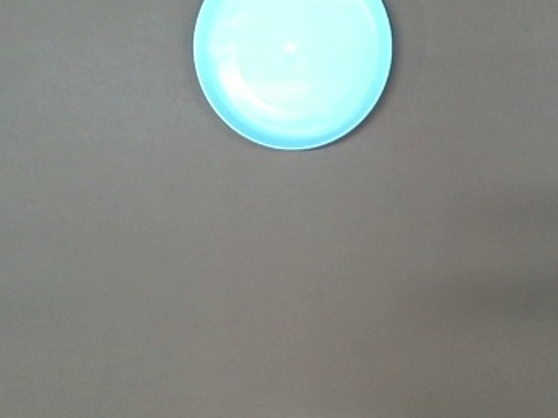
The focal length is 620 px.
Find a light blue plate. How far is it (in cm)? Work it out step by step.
Position in the image: (293, 28)
Endpoints: (194, 47), (390, 47)
Apparent size = 390 - 194 = 196 px
True size: about 18.3 cm
Depth = focal length * true size / apparent size = 620 * 18.3 / 196 = 57.9 cm
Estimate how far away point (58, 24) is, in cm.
59.7
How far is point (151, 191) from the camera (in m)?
0.616
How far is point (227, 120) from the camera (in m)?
0.587
